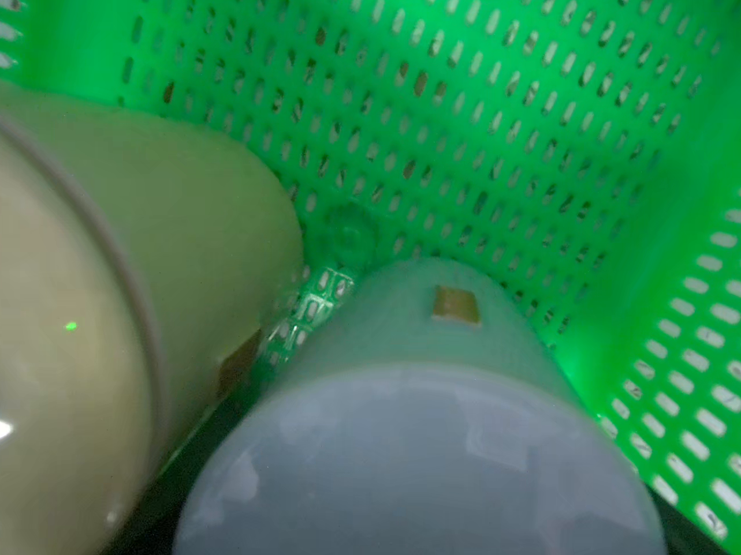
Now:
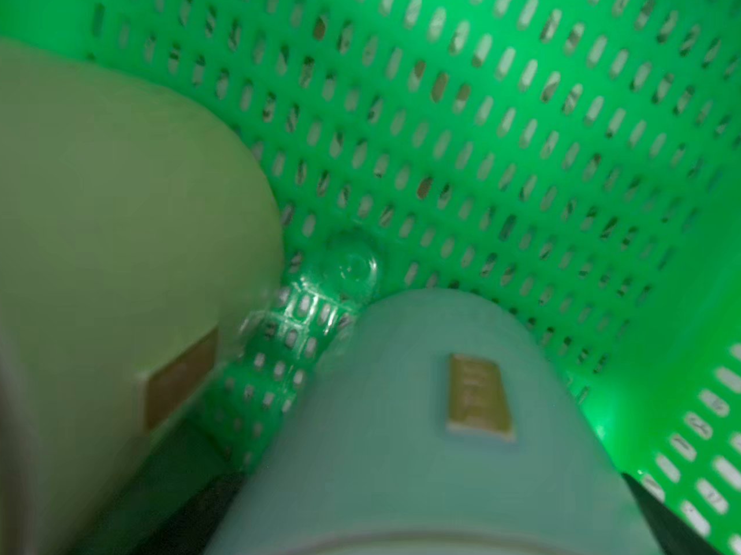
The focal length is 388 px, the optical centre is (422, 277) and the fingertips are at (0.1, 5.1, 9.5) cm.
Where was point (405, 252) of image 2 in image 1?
[394, 225]
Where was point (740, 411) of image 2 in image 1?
[676, 352]
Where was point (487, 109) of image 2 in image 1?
[461, 102]
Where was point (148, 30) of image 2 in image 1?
[178, 38]
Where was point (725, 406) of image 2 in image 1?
[664, 351]
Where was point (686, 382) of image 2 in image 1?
[636, 334]
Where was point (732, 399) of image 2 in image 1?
[670, 344]
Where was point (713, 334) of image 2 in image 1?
[657, 291]
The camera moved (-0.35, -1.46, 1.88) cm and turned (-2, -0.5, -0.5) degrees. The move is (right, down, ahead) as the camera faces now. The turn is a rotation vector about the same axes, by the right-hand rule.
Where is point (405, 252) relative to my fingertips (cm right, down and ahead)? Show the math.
In image 1: (394, 225)
Lens distortion: small
With the camera's turn undone = (394, 225) rotated by (2, 0.5, 0.5) degrees = (398, 211)
Shift in y = 211 - 252 = -41 px
Pixels from centre = 211 - 277 = -66 px
Depth = (focal length * move down - pixels from centre * move ahead) / shift = (388 * (-1.46) - (-66) * 1.88) / (-41) = (-566.48 - (-124.08)) / (-41) = -442.4 / (-41) = 10.8 cm
Right of the camera = (x - centre x) * depth / focal length = (405 - 422) * 10.8 / 388 = -0.5 cm
Down from the camera = (y - centre y) * depth / focal length = (252 - 277) * 10.8 / 388 = -0.7 cm
From the fingertips = (right, down, depth) - fingertips = (-0.5, -0.7, 10.8) - (0.1, 5.1, 9.5) = (-0.6, -5.8, 1.3) cm
Between the fingers? no
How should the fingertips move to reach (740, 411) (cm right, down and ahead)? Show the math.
In image 1: (676, 352)
Lens distortion: small
With the camera's turn undone = (676, 352) rotated by (2, 0.5, 0.5) degrees = (679, 341)
Shift in y = 341 - 411 = -70 px
Pixels from centre = 341 - 277 = 64 px
Depth = (focal length * move down - pixels from centre * move ahead) / shift = (388 * (-1.46) - 64 * 1.88) / (-70) = (-566.48 - 120.32) / (-70) = -686.8 / (-70) = 9.8 cm
Right of the camera ≈ 8.1 cm
Down from the camera ≈ 3.2 cm
From the fingertips = (right, down, depth) - fingertips = (8.1, 3.2, 9.8) - (0.1, 5.1, 9.5) = (8.0, -1.9, 0.3) cm
Between the fingers? no
